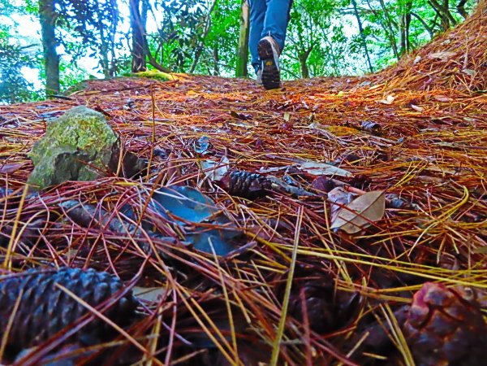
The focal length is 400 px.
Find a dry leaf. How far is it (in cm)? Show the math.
Pixel: (360, 212)
Edge pixels: (333, 228), (385, 197)
Apparent size = √((385 - 333)² + (228 - 197)²) = 61 px
Physical size ≈ 7.1 cm
Depth = focal length × physical size / apparent size = 400 × 7.1 / 61 = 46.6 cm
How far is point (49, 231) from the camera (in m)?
0.448
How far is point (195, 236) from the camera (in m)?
0.424
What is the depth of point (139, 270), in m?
0.397
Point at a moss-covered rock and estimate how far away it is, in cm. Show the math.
Pixel: (76, 150)
Edge pixels: (34, 163), (118, 136)
Apparent size = √((118 - 34)² + (163 - 136)²) = 88 px
Physical size ≈ 12.4 cm
Depth = focal length × physical size / apparent size = 400 × 12.4 / 88 = 56.4 cm
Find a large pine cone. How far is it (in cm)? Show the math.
Pixel: (246, 185)
Edge pixels: (220, 181), (270, 188)
Apparent size = √((270 - 220)² + (188 - 181)²) = 50 px
Physical size ≈ 6.7 cm
Depth = focal length × physical size / apparent size = 400 × 6.7 / 50 = 53.6 cm
